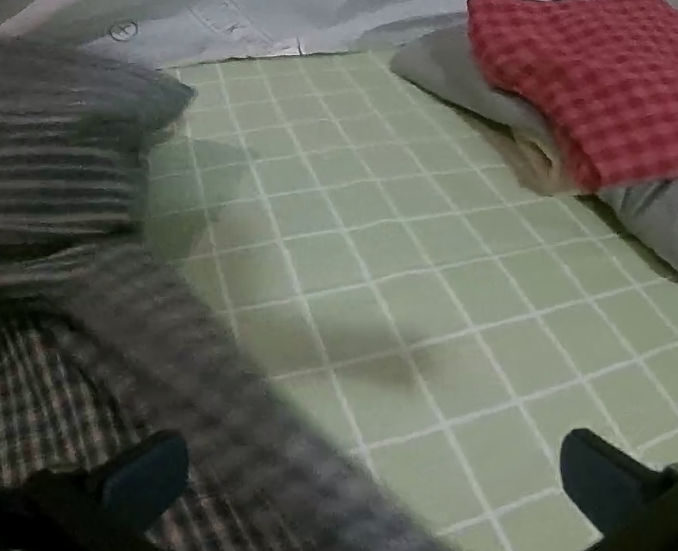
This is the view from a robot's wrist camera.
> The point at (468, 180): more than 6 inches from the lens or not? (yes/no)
Yes.
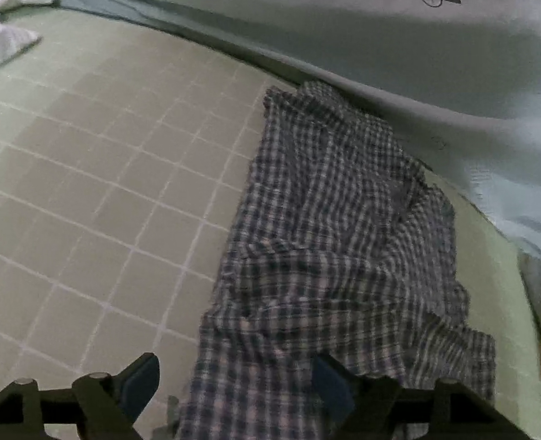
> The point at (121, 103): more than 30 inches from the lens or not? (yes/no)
No.
